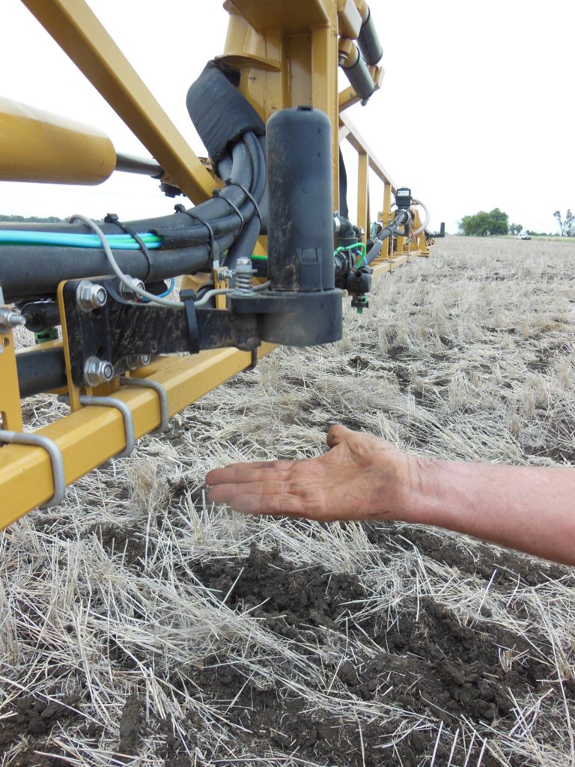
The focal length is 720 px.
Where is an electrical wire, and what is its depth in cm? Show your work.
Location: (138, 290)
Endpoints: (68, 221), (258, 291)
Size in the image = √((258 − 68)² + (291 − 221)²) = 202 px
Actual size ≈ 17.1 cm
Depth = focal length × actual size / size in the image = 720 × 17.1 / 202 = 61.0 cm
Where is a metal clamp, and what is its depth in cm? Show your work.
Location: (118, 407)
Endpoints: (63, 394), (135, 438)
Size in the image = √((135 − 63)² + (438 − 394)²) = 84 px
Actual size ≈ 6.9 cm
Depth = focal length × actual size / size in the image = 720 × 6.9 / 84 = 59.1 cm
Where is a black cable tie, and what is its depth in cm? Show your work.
Location: (134, 235)
Endpoints: (111, 213), (151, 273)
Size in the image = √((151 − 111)² + (273 − 213)²) = 72 px
Actual size ≈ 7.3 cm
Depth = focal length × actual size / size in the image = 720 × 7.3 / 72 = 73.0 cm
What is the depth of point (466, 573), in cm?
80.0
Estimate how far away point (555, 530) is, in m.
0.609
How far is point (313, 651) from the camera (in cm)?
68.7
